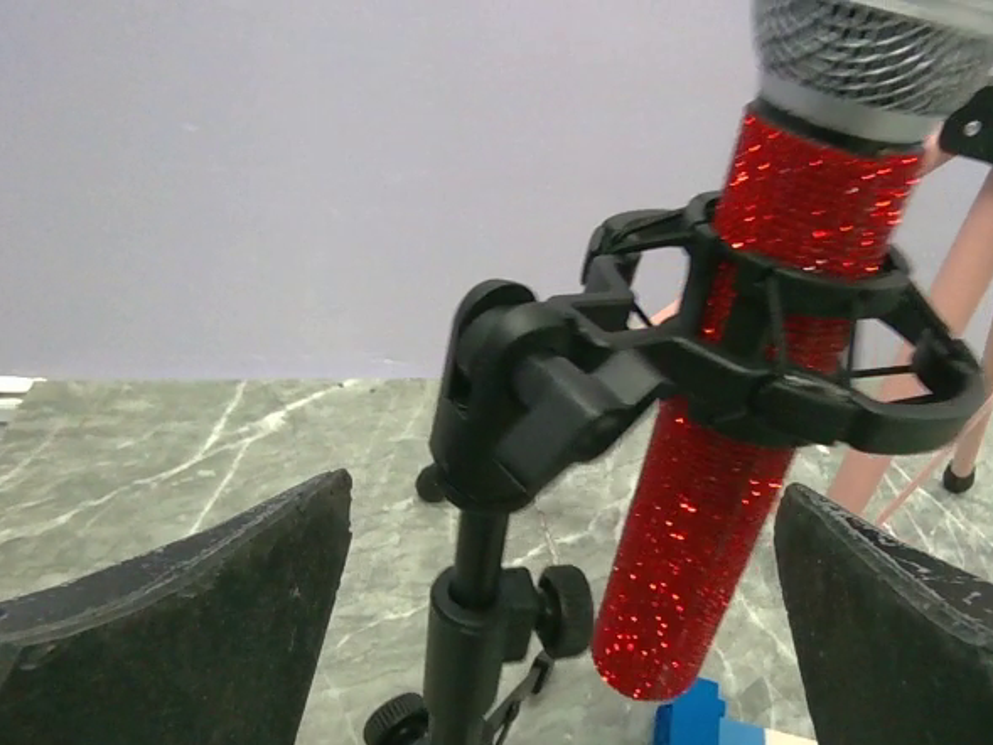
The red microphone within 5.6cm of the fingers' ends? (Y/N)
N
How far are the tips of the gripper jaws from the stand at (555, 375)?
4.3cm
